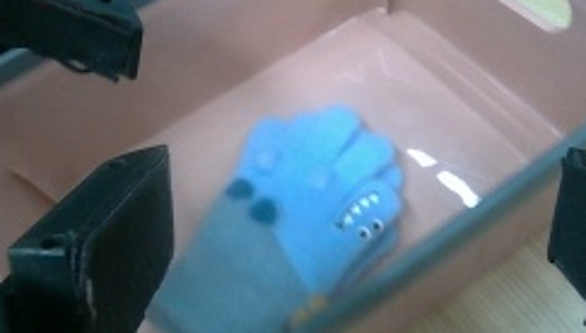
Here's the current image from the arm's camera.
* **distance from camera to point [6, 76]:** 0.25 metres
* **the blue glove at pixel [307, 199] depth (from camera):** 0.25 metres
* **depth gap the pink basin at pixel [546, 126] vs point [20, 314]:** 0.19 metres
* **point [293, 20] camera distance:** 0.31 metres
* **camera-to-point [160, 51] distance:** 0.28 metres
* **distance from camera to point [254, 310]:** 0.23 metres
* **point [377, 196] depth:** 0.24 metres
* **camera depth of point [459, 129]:** 0.27 metres
